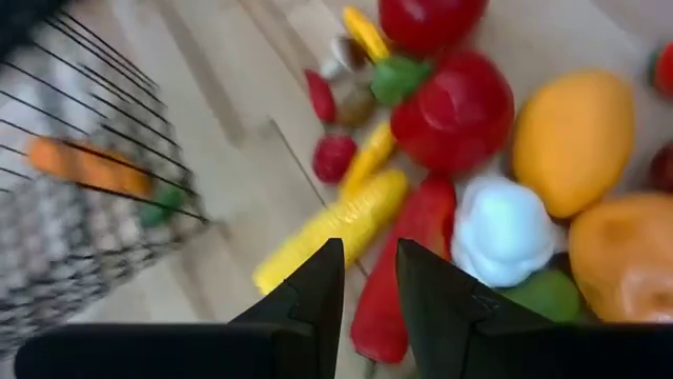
If the white bulb at pixel (503, 228) and the yellow corn cob at pixel (337, 220) were packed in a box in reverse order from how the photo shows them, which side would the white bulb at pixel (503, 228) be on, left or right?
A. right B. left
B
To switch this shot from landscape to portrait, suppose you rotate it a quarter turn to the left, counterclockwise. Would the white bulb at pixel (503, 228) then sit above or below the yellow corn cob at pixel (337, 220)?
A. below B. above
B
If this photo were flipped upside down, would the long red pepper at pixel (381, 301) appear below the white bulb at pixel (503, 228)?
A. yes B. no
B
Scanning upward from the bottom edge of the image, which of the long red pepper at pixel (381, 301) or the yellow corn cob at pixel (337, 220) do you hit last?
A. the long red pepper B. the yellow corn cob
B
